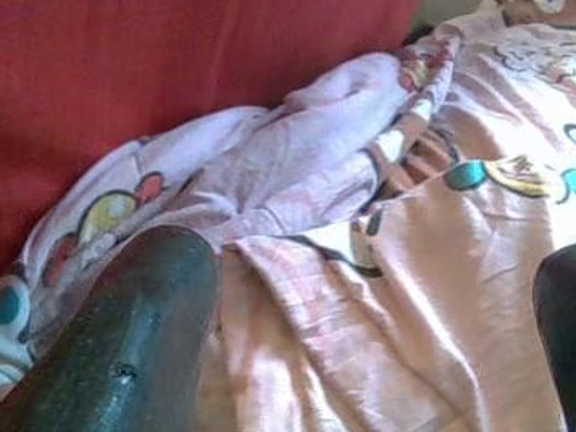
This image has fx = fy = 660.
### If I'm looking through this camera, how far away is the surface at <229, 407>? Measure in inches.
Roughly 17.1 inches.

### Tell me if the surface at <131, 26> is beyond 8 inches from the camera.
yes

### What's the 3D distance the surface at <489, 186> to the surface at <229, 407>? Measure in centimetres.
Straight line: 24.9 centimetres.

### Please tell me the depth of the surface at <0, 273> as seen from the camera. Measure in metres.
About 0.505 metres from the camera.

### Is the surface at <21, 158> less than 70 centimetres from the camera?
yes

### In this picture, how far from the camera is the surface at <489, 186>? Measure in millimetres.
Approximately 488 millimetres.

